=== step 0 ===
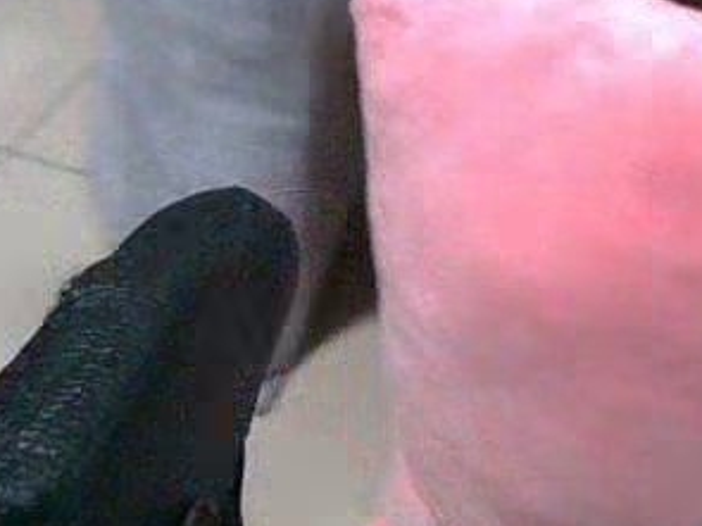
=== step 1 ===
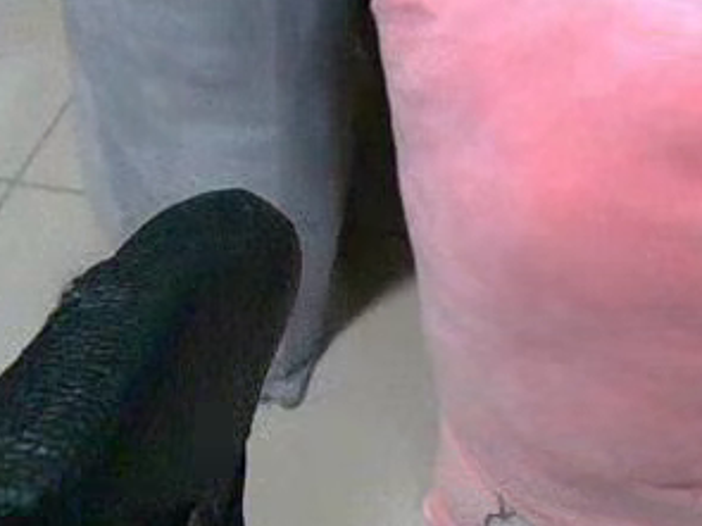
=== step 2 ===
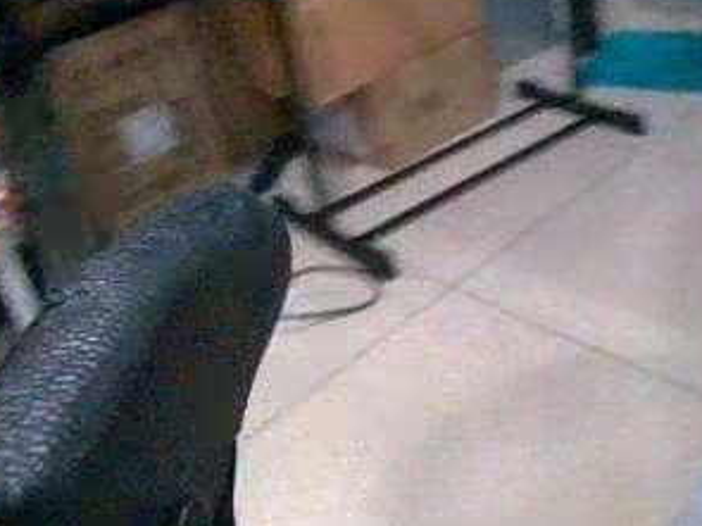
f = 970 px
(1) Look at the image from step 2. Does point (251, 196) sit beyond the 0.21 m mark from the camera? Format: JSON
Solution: {"estimate": false}
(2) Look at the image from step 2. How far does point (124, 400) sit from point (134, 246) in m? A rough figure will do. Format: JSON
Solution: {"estimate_m": 0.02}
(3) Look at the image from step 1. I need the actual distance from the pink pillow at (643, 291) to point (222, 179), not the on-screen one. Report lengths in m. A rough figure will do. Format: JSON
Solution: {"estimate_m": 0.26}
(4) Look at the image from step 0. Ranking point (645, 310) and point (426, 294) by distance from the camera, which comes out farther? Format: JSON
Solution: {"estimate": "point (426, 294)"}
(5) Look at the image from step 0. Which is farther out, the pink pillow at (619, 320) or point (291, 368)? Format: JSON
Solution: {"estimate": "point (291, 368)"}
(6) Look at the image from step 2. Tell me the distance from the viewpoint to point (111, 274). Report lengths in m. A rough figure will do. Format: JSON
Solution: {"estimate_m": 0.08}
